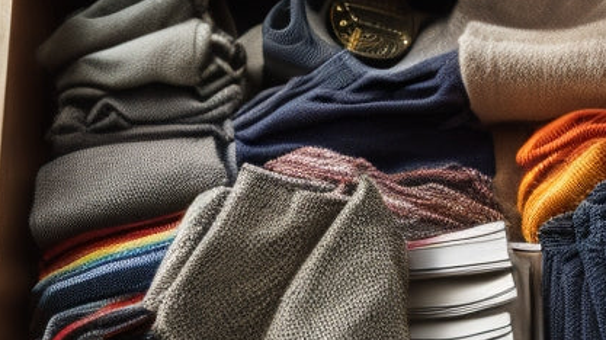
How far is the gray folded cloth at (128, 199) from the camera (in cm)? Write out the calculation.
Opposite edges: (29, 211), (225, 155)
Physical size ~ 17.6 cm
Size in the image = sqrt((225 - 29)**2 + (211 - 155)**2) = 204 px
Focal length ~ 1550 px
Depth = focal length * physical size / size in the image = 1550 * 17.6 / 204 = 133.7 cm
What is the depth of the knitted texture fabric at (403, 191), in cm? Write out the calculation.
Opposite edges: (264, 167), (496, 196)
Physical size ~ 20.6 cm
Size in the image = sqrt((496 - 264)**2 + (196 - 167)**2) = 234 px
Depth = focal length * physical size / size in the image = 1550 * 20.6 / 234 = 136.5 cm
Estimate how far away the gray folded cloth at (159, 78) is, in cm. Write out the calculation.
Opposite edges: (55, 98), (247, 73)
Physical size ~ 17.4 cm
Size in the image = sqrt((247 - 55)**2 + (98 - 73)**2) = 194 px
Depth = focal length * physical size / size in the image = 1550 * 17.4 / 194 = 139.0 cm
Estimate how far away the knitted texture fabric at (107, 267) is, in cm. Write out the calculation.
Opposite edges: (40, 314), (180, 218)
Physical size ~ 14.2 cm
Size in the image = sqrt((180 - 40)**2 + (314 - 218)**2) = 170 px
Depth = focal length * physical size / size in the image = 1550 * 14.2 / 170 = 129.5 cm
